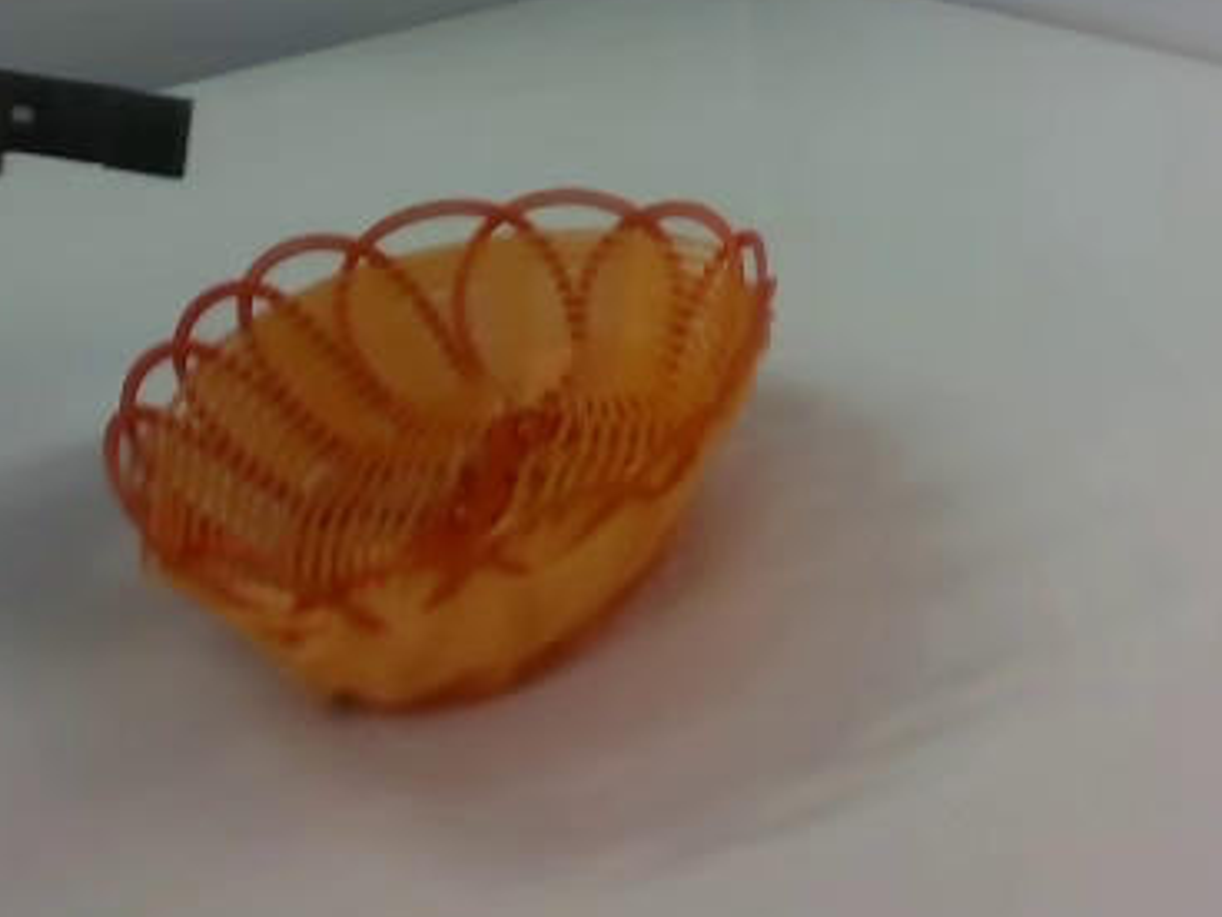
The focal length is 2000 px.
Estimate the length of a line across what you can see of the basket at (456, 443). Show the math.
True span ≈ 12.7 cm
Edges: (137, 535), (759, 367)
Span in the image = √((759 − 137)² + (535 − 367)²) = 644 px
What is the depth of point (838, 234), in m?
0.59
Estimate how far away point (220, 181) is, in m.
0.74
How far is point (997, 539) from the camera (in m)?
0.42
